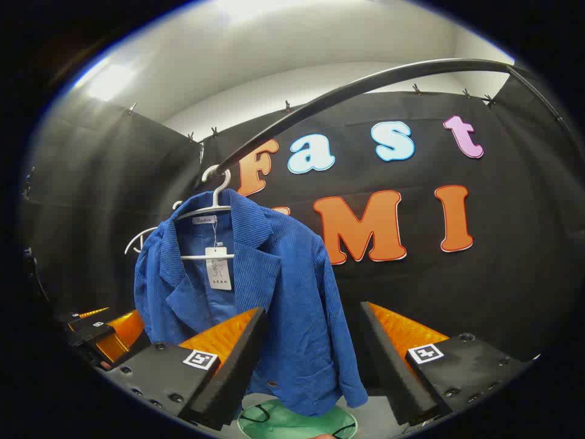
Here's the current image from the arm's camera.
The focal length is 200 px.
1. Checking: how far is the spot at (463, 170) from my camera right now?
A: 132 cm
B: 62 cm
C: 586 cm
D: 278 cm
B
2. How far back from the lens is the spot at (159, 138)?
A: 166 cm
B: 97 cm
B
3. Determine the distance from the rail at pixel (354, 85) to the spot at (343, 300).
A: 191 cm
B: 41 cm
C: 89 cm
C
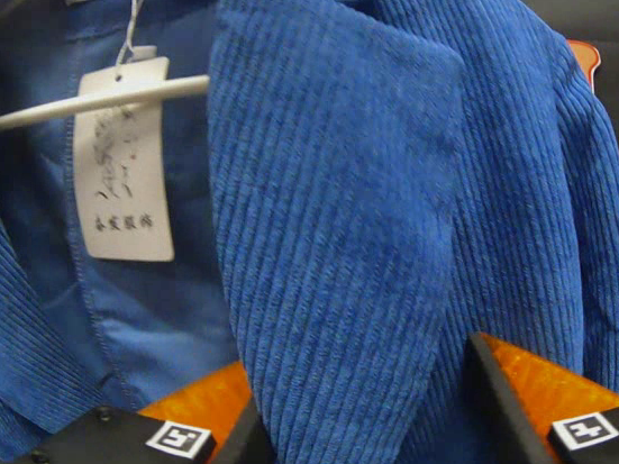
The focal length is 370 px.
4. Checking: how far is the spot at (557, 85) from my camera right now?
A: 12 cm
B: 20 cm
A
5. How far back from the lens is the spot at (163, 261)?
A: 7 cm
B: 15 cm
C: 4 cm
B
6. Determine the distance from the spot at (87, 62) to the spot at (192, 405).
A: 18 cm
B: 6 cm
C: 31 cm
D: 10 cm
A
